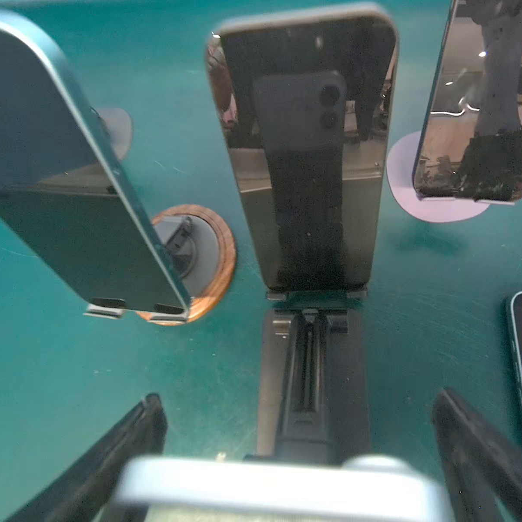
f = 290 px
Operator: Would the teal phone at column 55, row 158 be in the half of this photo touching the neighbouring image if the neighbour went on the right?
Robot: No.
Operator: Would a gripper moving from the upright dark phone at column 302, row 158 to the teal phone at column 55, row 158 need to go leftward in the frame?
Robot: Yes.
